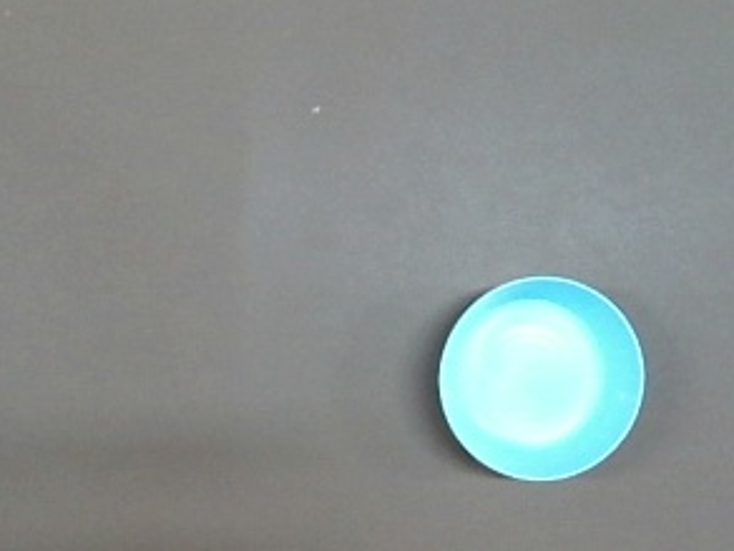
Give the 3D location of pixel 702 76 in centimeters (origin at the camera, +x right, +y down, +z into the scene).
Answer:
(20.5, -12.0, 62.4)

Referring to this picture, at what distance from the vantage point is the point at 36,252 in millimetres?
615

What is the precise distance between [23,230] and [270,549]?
25.7 centimetres

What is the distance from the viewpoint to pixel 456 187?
24.40 inches

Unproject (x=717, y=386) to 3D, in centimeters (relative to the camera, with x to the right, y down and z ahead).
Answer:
(22.0, 7.1, 61.8)

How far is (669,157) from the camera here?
0.62 m

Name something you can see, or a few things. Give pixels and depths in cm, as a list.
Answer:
- blue bowl [541, 373]: 61.3 cm

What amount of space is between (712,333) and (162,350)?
1.138 ft

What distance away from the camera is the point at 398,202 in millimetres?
619

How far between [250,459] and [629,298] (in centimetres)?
26.0

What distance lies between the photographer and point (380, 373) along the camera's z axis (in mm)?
615

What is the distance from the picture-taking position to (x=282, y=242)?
24.30 inches

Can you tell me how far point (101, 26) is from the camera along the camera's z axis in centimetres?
62.0

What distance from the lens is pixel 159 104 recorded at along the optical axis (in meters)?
0.62

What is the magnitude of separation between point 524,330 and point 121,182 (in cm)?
26.9
